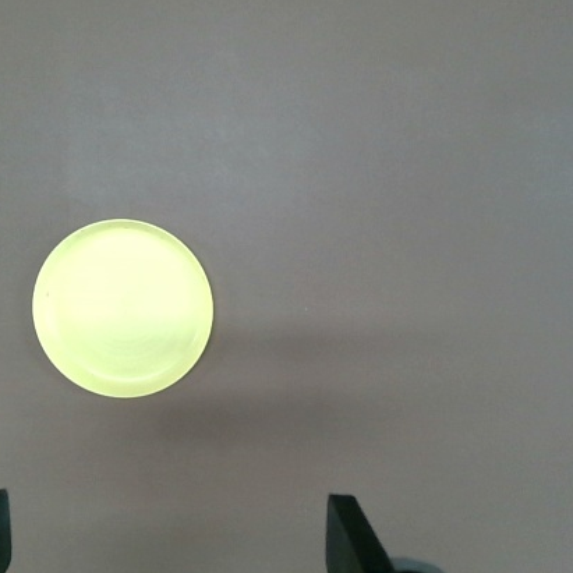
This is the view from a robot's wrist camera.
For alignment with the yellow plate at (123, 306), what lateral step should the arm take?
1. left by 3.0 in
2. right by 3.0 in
1
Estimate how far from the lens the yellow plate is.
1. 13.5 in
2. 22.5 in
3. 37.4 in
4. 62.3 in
2
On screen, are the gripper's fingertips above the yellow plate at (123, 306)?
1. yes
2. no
2
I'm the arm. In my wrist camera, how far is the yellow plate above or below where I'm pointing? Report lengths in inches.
Up by 0.6 in.
